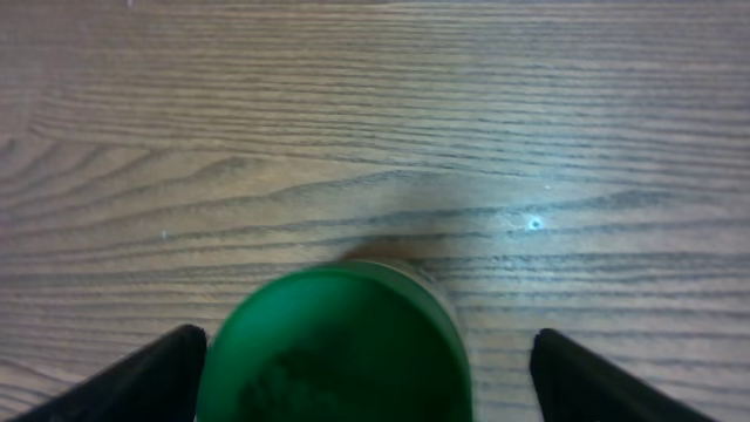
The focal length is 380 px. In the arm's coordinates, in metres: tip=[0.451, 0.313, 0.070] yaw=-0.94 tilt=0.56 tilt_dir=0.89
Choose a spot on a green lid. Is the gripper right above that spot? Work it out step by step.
Green lid: pixel (336, 349)
Where the gripper would land: (370, 349)
Error right in the image ≈ -0.005 m
Error up in the image ≈ 0.004 m
Image right, in the arm's axes = (cos(yaw), sin(yaw)) = (cos(-0.94), sin(-0.94)) = (0.590, -0.808)
Image up, in the arm's axes = (-sin(yaw), cos(yaw)) = (0.808, 0.590)
Move = error right · image right + error up · image up = -0.005 · (0.590, -0.808) + 0.004 · (0.808, 0.590) = (0.000, 0.006) m
New position = tip + move = (0.451, 0.313) + (0.000, 0.006) = (0.451, 0.319) m
Distance to move = √(0.000² + 0.006²) = 0.006 m
Lined up (within 0.02 m)? 0.006 < 0.02, so yes
